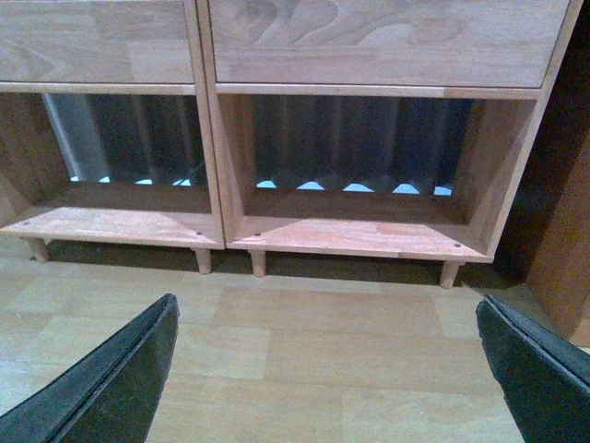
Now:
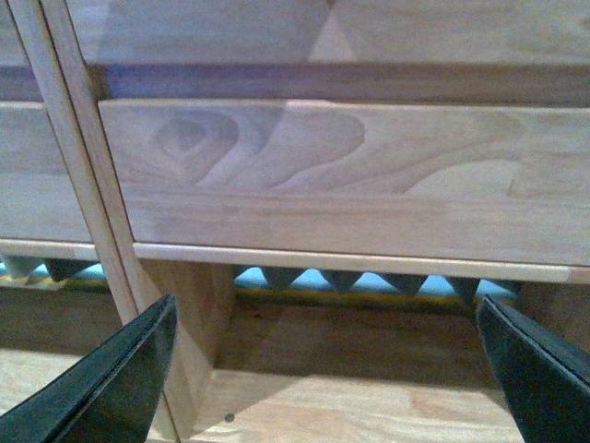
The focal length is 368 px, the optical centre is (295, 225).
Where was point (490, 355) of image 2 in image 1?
on the gripper
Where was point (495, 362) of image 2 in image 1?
on the gripper
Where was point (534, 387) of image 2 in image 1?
on the gripper
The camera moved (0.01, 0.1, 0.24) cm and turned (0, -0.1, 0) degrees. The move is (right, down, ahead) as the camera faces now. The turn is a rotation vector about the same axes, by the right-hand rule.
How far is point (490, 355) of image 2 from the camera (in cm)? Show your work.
Match in image 1: it moves with the camera, so can't triangulate
Depth: about 9.6 cm
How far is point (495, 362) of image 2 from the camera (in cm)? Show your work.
Match in image 1: it moves with the camera, so can't triangulate
Depth: about 9.3 cm
